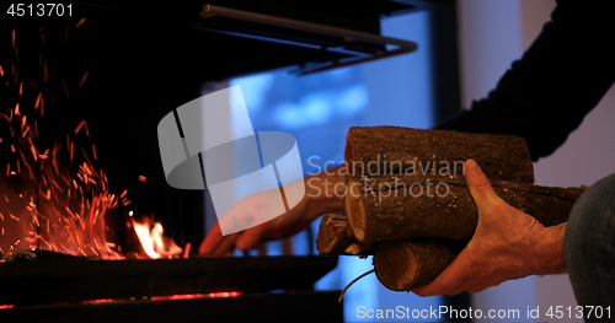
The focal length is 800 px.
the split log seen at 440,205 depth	90.8cm.
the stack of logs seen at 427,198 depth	90.4cm.
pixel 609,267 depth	79.8cm.
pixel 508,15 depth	176.4cm.
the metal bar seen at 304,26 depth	117.7cm.
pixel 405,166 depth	94.4cm.
